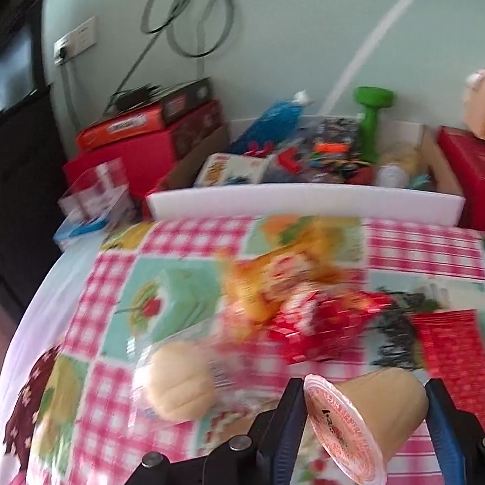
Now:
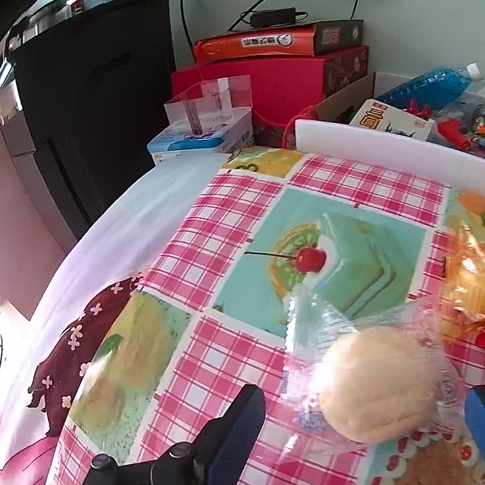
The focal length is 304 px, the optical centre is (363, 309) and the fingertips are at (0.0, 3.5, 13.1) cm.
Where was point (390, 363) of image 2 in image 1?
[174, 364]
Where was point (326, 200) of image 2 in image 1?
[163, 259]
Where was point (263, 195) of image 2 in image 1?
[124, 266]
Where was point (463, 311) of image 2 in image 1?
[245, 316]
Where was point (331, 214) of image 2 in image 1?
[166, 269]
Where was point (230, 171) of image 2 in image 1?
[105, 252]
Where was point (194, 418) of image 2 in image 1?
[98, 430]
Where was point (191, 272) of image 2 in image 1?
[86, 333]
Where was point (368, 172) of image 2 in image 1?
[193, 227]
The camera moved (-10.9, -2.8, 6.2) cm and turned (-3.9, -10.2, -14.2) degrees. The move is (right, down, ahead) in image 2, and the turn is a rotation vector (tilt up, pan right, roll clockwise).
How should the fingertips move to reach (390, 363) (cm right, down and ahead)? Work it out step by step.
In image 1: (174, 364)
Lens distortion: too large to triangulate
Depth ≈ 13.0 cm
Right of the camera = (x - centre x) * depth / focal length = (390 - 363) * 13.0 / 304 = 1.2 cm
Down from the camera = (y - centre y) * depth / focal length = (363 - 309) * 13.0 / 304 = 2.3 cm
Offset = (right, down, depth) - fingertips = (1.2, 2.3, 13.0) - (0.0, 3.5, 13.1) = (1.2, -1.2, -0.1) cm
Between the fingers? maybe
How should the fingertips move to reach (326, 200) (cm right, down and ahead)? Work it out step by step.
In image 1: (163, 259)
Lens distortion: too large to triangulate
Depth ≈ 22.5 cm
Right of the camera ≈ -2.9 cm
Down from the camera ≈ -8.5 cm
Offset = (right, down, depth) - fingertips = (-2.9, -8.5, 22.5) - (0.0, 3.5, 13.1) = (-2.9, -12.0, 9.4) cm
Between the fingers? no
